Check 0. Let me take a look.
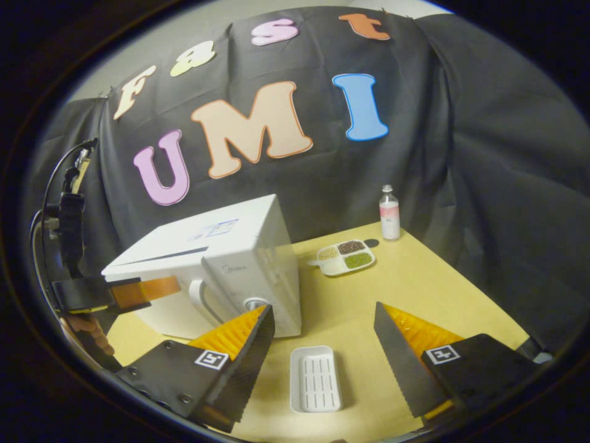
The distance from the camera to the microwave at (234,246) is 0.251 m.
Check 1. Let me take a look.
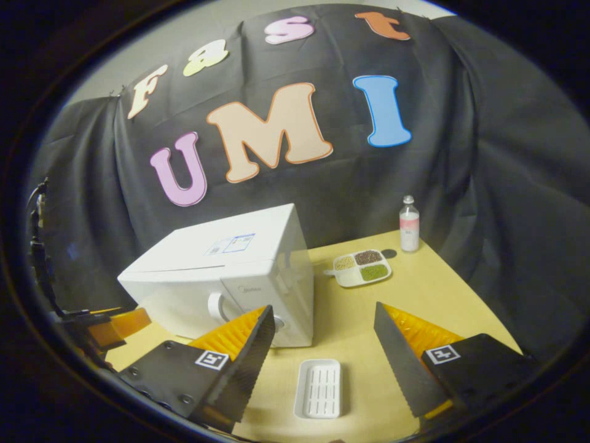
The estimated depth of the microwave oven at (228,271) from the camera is 0.259 m.
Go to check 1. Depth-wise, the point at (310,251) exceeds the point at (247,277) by 0.473 m.
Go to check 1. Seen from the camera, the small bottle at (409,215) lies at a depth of 0.476 m.
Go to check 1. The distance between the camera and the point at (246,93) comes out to 0.509 m.
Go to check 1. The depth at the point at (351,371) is 0.245 m.
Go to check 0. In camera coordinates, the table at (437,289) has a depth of 0.317 m.
